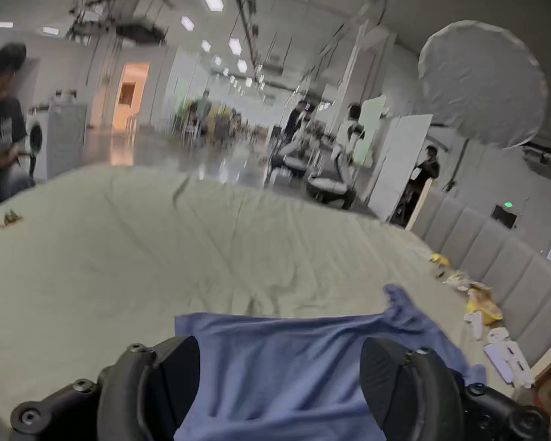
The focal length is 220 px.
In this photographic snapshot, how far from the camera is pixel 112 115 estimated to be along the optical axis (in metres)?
5.208

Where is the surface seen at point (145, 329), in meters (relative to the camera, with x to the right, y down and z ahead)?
(-0.203, 0.163, 0.271)

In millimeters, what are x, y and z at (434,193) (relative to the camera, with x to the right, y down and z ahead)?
(974, -190, 1111)

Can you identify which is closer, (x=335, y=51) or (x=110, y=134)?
(x=110, y=134)

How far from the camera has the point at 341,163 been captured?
297.2 centimetres

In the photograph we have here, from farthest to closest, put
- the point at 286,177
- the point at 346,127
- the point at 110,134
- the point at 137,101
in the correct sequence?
the point at 137,101
the point at 110,134
the point at 286,177
the point at 346,127

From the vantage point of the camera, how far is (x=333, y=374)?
0.939ft

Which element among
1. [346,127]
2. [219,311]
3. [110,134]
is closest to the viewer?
[219,311]

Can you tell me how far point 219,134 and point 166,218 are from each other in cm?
607.2

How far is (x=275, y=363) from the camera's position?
281 mm

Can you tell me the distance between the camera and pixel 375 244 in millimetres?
889

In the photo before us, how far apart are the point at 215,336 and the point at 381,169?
378.2cm

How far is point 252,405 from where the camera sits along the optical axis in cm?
21.0

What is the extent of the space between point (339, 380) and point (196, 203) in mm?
685

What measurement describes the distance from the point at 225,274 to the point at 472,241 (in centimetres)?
112.7

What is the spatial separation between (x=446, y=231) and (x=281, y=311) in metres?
1.100

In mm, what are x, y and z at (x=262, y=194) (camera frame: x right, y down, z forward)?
(-63, -125, 1058)

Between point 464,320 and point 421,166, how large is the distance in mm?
4102

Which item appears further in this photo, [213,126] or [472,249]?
[213,126]

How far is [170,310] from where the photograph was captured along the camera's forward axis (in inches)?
12.65

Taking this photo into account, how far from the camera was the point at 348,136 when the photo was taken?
274.5cm

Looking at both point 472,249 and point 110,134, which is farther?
point 110,134

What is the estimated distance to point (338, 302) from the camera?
468mm
